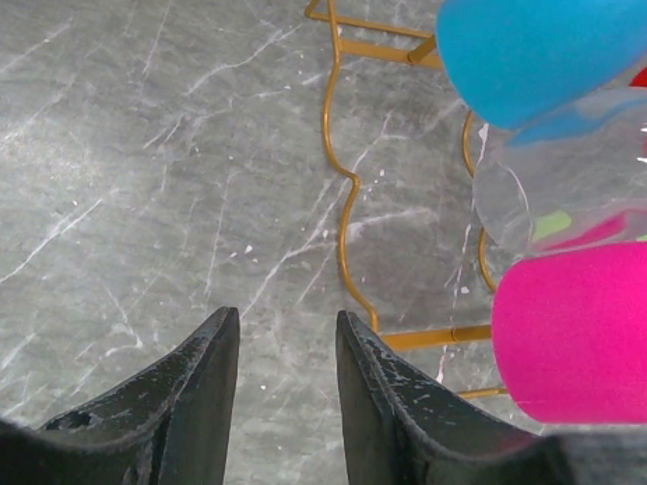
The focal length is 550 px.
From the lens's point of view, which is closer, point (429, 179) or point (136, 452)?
point (136, 452)

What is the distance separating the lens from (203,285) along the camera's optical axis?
385mm

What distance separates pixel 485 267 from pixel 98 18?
38.1 cm

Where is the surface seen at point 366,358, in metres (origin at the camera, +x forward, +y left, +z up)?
(0.107, -0.008, -0.023)

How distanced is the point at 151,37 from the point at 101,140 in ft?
0.308

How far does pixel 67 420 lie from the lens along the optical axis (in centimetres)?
7.7

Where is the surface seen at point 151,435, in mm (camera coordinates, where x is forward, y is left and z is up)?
(70, 23, -26)

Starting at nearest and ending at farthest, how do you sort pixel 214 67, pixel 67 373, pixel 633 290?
pixel 633 290, pixel 67 373, pixel 214 67

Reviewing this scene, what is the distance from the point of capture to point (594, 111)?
0.791 ft

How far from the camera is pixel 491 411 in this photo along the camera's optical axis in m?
0.478

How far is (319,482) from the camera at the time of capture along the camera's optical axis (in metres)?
0.392

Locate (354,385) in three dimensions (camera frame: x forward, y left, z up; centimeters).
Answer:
(11.3, -0.6, -3.0)

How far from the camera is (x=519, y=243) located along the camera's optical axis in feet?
0.872

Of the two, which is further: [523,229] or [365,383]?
[523,229]

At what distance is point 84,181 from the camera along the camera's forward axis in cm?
36.3

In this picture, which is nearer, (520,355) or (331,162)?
(520,355)

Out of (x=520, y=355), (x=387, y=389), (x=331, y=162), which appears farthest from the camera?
(x=331, y=162)

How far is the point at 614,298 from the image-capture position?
21.8 centimetres

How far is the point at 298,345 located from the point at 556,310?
216 mm

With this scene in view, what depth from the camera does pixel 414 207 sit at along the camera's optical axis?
48.7cm

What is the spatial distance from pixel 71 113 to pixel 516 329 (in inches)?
12.36

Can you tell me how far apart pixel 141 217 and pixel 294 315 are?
132mm

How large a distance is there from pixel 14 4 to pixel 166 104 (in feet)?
0.395
